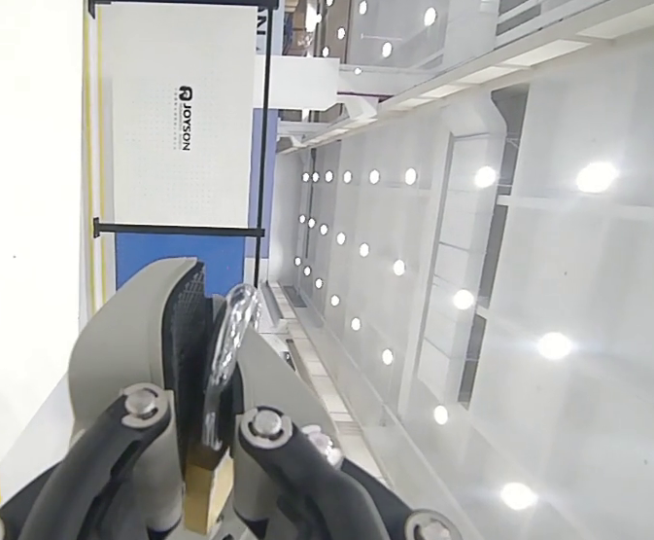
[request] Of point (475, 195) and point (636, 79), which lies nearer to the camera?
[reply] point (636, 79)
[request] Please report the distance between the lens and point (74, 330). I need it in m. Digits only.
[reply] 0.66
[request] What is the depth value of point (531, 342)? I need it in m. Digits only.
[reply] 8.80
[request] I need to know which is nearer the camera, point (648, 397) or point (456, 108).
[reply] point (648, 397)
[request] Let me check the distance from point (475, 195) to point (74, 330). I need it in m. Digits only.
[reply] 9.93
